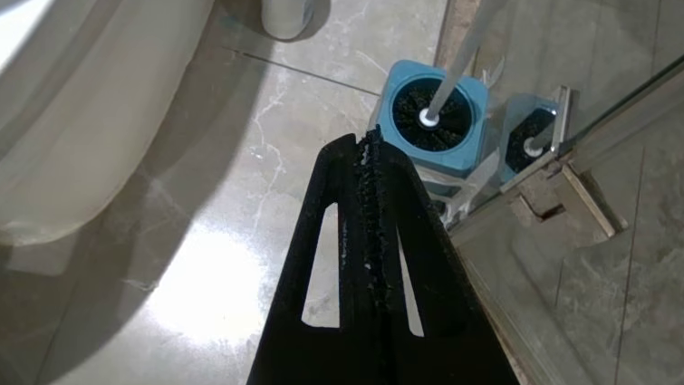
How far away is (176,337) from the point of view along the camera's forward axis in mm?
643

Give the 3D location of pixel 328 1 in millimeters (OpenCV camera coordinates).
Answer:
(-21, -257, 782)

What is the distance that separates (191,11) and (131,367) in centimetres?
42.6

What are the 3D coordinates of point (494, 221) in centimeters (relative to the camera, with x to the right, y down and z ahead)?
(13.1, 2.5, 52.5)

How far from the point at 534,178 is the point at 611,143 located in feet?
0.26

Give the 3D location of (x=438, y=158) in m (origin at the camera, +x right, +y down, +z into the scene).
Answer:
(0.089, -0.033, 0.566)

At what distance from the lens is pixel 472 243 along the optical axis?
23.68 inches

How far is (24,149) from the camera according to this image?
0.41 m

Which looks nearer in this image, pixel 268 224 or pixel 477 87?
pixel 477 87

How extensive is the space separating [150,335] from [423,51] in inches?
19.57

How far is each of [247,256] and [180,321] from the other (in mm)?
103

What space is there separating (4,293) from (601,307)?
67.6cm

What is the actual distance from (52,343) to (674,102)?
2.006 feet

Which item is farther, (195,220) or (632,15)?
(632,15)

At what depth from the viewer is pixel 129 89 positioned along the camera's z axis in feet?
2.04

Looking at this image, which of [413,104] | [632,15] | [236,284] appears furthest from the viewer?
[632,15]

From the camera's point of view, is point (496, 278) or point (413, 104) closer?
point (413, 104)

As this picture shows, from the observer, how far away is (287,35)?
0.74 metres

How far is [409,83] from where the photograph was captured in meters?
0.58

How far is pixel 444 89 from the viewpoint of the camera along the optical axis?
1.733 feet

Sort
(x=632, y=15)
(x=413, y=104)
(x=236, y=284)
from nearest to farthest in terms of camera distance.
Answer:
(x=413, y=104) < (x=236, y=284) < (x=632, y=15)

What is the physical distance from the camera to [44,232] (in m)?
0.62

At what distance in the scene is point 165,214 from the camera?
0.68 meters
